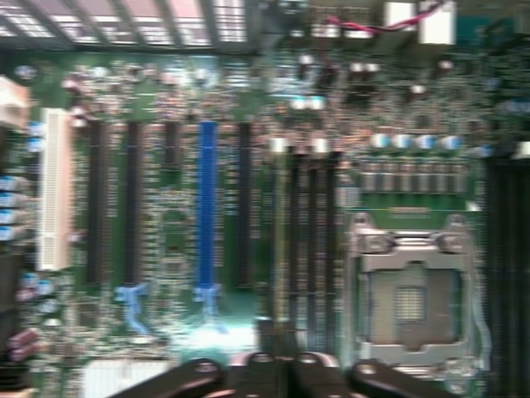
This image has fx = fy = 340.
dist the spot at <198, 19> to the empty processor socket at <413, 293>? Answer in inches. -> 7.3
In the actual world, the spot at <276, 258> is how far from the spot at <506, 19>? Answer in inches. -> 7.2
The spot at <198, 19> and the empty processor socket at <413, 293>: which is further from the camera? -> empty processor socket at <413, 293>
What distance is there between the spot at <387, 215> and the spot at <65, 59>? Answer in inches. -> 8.2
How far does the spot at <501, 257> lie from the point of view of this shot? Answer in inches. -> 7.8
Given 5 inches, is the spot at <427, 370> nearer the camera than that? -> no
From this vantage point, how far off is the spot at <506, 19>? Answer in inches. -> 7.4
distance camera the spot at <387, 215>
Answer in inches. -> 7.8
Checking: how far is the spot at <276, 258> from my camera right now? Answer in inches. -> 7.5
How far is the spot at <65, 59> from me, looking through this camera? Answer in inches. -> 7.7
